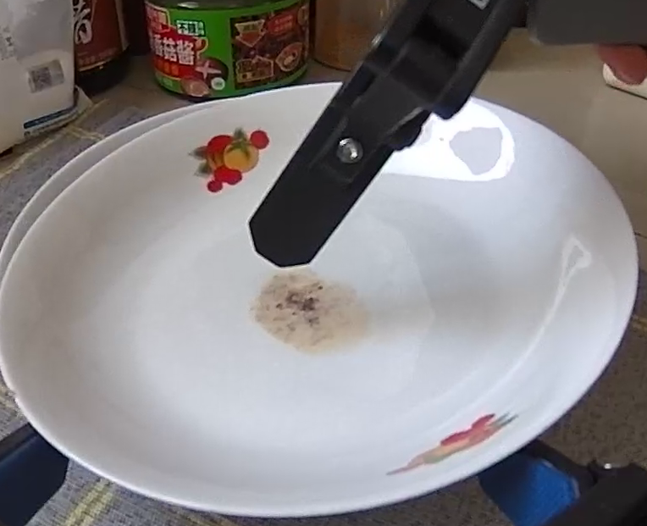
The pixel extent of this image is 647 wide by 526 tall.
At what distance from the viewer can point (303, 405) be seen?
0.152 m

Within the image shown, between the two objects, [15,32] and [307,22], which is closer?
[15,32]

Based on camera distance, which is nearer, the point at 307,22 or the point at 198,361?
the point at 198,361

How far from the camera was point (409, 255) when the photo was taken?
19.1 cm

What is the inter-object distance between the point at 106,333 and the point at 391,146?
89 mm

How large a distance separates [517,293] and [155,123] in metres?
0.138

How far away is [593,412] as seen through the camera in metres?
0.199

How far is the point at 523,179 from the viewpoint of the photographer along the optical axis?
7.18 inches

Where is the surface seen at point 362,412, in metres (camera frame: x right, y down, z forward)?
(0.010, 0.036, 0.151)

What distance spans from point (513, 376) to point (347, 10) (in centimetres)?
27.9

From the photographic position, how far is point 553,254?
16.2 centimetres

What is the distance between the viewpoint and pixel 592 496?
0.082 meters

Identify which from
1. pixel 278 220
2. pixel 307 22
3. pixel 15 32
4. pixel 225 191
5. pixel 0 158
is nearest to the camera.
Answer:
pixel 278 220

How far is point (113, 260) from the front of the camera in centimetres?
18.3

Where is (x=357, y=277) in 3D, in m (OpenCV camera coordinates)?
(0.010, 0.004, 0.189)

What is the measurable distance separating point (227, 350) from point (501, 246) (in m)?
0.083

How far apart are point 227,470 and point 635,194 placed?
10.29 inches

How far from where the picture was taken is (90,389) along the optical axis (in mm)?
140

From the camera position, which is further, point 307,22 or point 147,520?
point 307,22

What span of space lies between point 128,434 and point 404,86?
0.093 metres

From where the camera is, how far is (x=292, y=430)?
0.146m

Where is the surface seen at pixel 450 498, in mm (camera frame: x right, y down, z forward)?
(39, 69, 175)

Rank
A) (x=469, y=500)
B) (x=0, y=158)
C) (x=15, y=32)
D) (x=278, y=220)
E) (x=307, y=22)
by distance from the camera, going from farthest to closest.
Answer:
(x=307, y=22) > (x=0, y=158) > (x=15, y=32) > (x=469, y=500) > (x=278, y=220)
